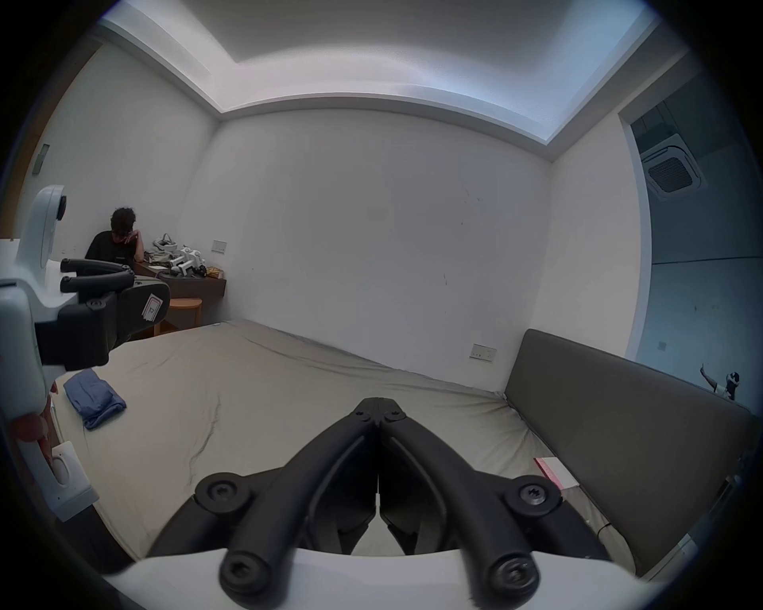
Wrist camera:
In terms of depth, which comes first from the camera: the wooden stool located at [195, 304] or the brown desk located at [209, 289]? the wooden stool
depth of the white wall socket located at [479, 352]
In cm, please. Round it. 140 centimetres
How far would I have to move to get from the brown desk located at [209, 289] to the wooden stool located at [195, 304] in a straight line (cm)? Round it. 27 centimetres
